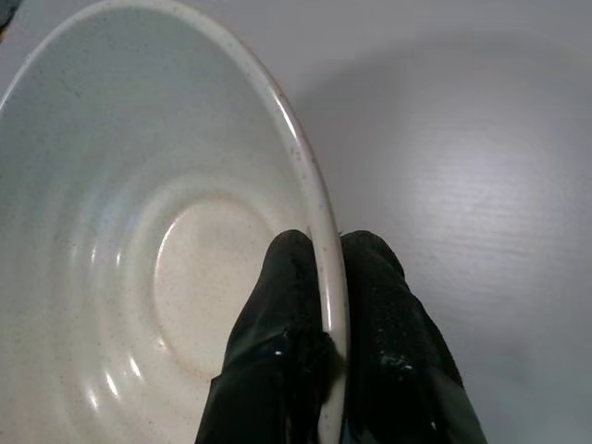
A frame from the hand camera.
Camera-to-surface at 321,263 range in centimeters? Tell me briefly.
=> 6.6 centimetres.
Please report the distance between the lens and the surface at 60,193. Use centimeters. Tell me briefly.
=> Its depth is about 15.3 centimetres.
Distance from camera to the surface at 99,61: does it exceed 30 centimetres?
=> no
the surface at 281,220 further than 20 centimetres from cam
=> no
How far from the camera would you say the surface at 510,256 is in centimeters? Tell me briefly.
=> Close to 15.7 centimetres.
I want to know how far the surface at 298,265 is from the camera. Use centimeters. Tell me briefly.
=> Around 7.0 centimetres.
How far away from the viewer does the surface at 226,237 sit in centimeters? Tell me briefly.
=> Maybe 13.2 centimetres.
